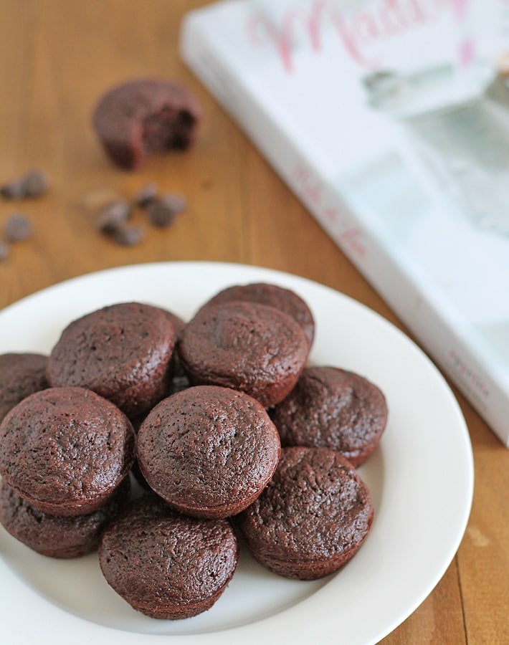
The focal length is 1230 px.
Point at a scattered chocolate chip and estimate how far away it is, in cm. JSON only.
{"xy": [165, 210], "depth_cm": 37.8}
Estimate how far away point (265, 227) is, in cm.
38.1
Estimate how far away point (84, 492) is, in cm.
26.3
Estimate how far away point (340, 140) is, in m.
0.383
